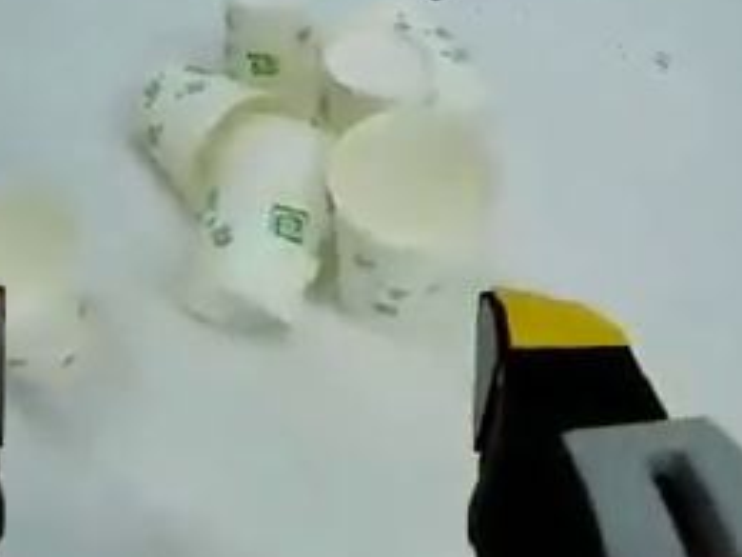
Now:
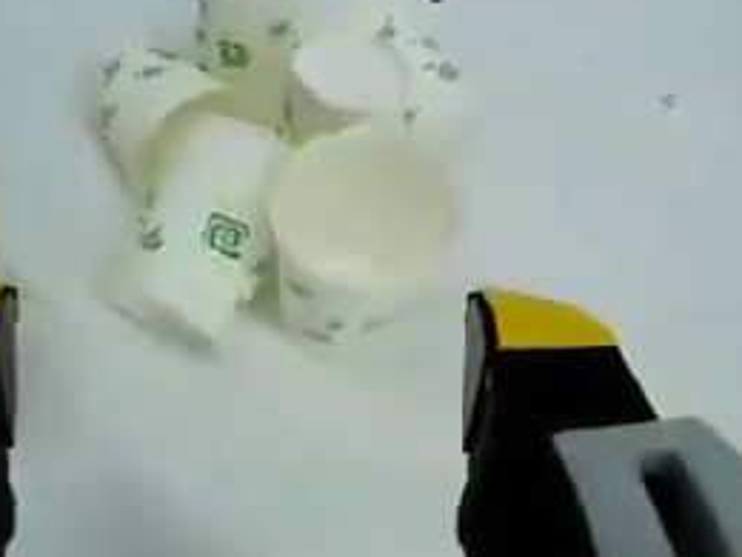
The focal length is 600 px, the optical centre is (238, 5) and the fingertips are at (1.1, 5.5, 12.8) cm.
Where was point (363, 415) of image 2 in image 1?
[431, 376]
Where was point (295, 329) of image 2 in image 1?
[357, 306]
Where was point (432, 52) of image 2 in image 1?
[445, 40]
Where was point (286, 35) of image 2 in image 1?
[310, 40]
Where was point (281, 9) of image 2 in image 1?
[302, 18]
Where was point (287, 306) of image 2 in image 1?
[347, 284]
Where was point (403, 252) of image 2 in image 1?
[445, 219]
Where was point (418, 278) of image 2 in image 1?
[468, 233]
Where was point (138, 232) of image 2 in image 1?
[208, 231]
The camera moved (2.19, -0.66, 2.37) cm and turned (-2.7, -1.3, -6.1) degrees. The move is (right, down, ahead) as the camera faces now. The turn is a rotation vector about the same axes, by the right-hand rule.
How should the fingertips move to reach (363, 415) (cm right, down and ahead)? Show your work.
Same point in image 1: (431, 376)
Lens distortion: too large to triangulate
Depth by eye ≈ 20.4 cm
Right of the camera ≈ 5.3 cm
Down from the camera ≈ 17.1 cm
Offset = (right, down, depth) - fingertips = (5.3, 17.1, 20.4) - (1.1, 5.5, 12.8) = (4.2, 11.6, 7.6) cm
Would the fingertips close on that exact spot? no
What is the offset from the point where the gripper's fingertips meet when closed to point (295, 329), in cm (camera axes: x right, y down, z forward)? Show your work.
Same point in image 1: (357, 306)
Lens distortion: significant, but it mostly cancels in the depth
Without the rotation = (357, 306) rotated by (2.7, 1.3, 6.1) degrees = (338, 284)
Parallax in y = 284 - 329 = -45 px
Pixels from centre = 284 - 5 = 279 px
Depth = (focal length · move down - pixels from centre · move ahead) / parallax = (600 · (-0.66) - 279 · 2.37) / (-45) = (-396 - 661.23) / (-45) = -1057.23 / (-45) = 23.5 cm
Right of the camera ≈ 2.5 cm
Down from the camera ≈ 14.2 cm
Offset = (right, down, depth) - fingertips = (2.5, 14.2, 23.5) - (1.1, 5.5, 12.8) = (1.4, 8.7, 10.7) cm
Would the fingertips close on that exact spot? no
